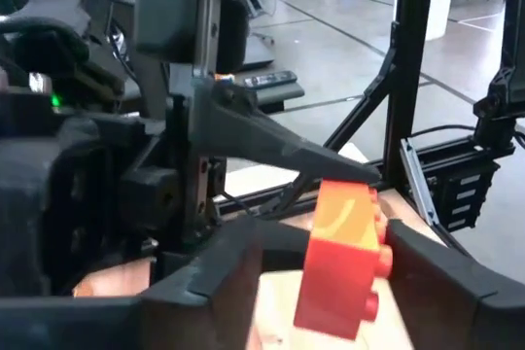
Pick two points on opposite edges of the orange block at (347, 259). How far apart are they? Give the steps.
Real span ≈ 2.5 cm
Endpoints: (307, 251), (390, 268)
Span in the image = √((390 − 307)² + (268 − 251)²) = 85 px
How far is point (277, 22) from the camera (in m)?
4.54
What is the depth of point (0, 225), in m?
0.08
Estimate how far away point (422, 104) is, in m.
2.48
